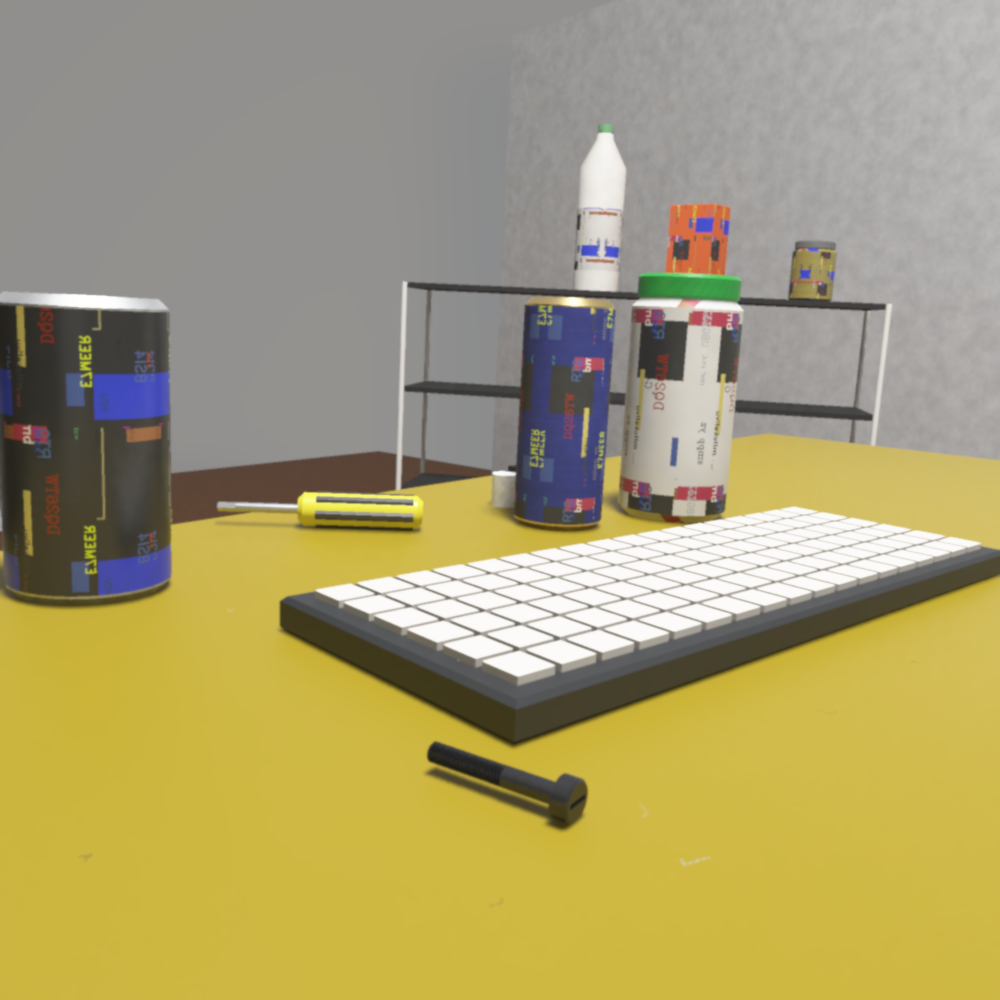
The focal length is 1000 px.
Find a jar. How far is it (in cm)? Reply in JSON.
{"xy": [680, 397], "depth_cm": 60.6}
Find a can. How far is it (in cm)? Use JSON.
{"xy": [563, 412], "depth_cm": 56.7}
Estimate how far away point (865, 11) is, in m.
3.80
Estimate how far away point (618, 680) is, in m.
0.32
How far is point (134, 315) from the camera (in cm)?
38.7
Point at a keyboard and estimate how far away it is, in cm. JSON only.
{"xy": [626, 612], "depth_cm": 36.8}
